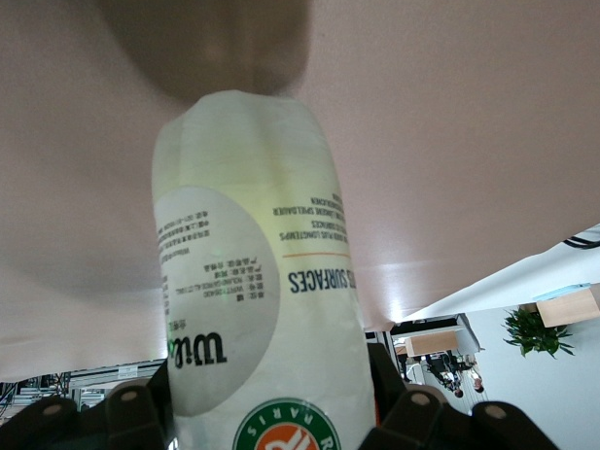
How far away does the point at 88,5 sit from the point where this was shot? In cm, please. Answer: About 13.1 cm from the camera.
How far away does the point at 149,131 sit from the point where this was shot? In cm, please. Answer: About 19.4 cm from the camera.
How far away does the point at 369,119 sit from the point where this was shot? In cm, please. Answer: About 20.9 cm from the camera.
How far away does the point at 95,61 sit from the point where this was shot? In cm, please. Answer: About 15.1 cm from the camera.
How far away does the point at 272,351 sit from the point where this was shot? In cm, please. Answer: About 11.2 cm from the camera.
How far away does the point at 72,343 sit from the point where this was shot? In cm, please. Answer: About 68.1 cm from the camera.
